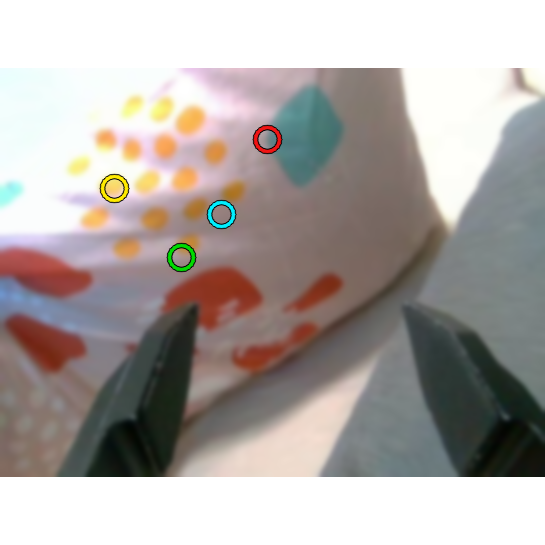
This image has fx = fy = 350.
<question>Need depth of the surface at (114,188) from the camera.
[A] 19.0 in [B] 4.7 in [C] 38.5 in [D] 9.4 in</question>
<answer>D</answer>
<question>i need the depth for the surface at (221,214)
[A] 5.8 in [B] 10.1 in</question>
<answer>B</answer>
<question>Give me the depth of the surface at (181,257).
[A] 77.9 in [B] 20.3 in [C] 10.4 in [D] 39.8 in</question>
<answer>C</answer>
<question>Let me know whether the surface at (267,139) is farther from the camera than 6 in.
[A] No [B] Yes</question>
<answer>B</answer>
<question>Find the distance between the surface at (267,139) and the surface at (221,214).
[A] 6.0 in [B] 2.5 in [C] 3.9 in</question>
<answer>B</answer>
